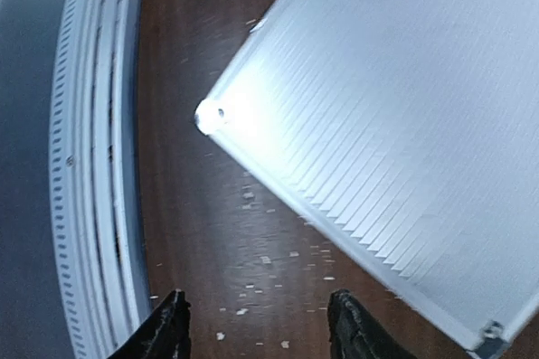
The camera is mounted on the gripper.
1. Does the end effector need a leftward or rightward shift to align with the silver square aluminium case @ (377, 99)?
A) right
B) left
A)
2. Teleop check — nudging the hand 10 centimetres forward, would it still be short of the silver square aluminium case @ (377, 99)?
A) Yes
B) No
B)
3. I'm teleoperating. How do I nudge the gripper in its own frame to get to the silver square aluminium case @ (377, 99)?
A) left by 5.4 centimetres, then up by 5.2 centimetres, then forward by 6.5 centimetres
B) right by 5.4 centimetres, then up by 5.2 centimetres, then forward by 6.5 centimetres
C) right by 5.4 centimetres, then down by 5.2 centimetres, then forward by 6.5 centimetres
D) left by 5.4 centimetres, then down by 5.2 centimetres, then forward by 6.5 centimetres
B)
